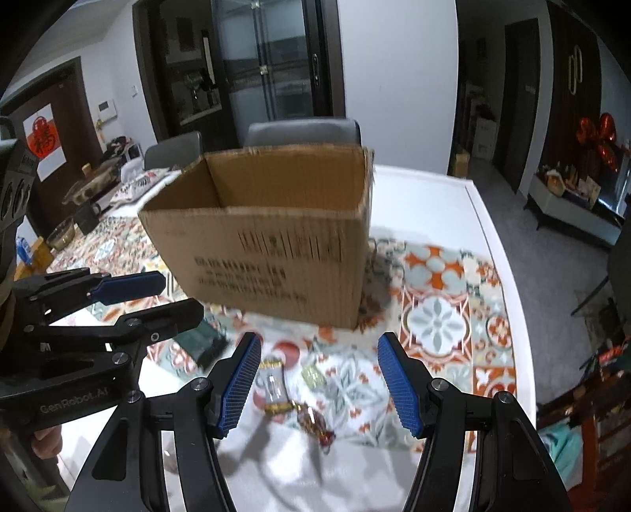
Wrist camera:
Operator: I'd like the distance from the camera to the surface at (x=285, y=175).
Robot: 29.3 centimeters.
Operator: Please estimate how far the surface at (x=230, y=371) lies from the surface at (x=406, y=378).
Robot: 7.0 centimeters.
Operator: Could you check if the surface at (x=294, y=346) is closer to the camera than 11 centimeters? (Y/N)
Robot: N.
